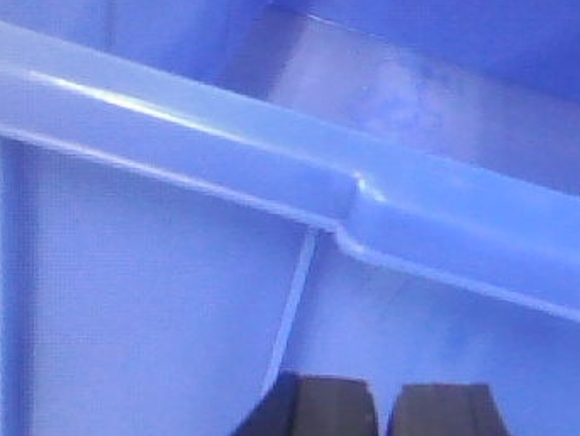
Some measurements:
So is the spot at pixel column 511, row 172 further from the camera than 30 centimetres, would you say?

Yes

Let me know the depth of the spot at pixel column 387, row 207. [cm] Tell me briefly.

The spot at pixel column 387, row 207 has a depth from the camera of 16.0 centimetres.

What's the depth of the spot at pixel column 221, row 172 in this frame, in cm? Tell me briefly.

The distance between the lens and the spot at pixel column 221, row 172 is 16.8 centimetres.

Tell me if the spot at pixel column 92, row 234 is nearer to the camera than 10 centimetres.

No

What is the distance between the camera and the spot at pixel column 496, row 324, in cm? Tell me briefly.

The range from the camera to the spot at pixel column 496, row 324 is 18.4 centimetres.

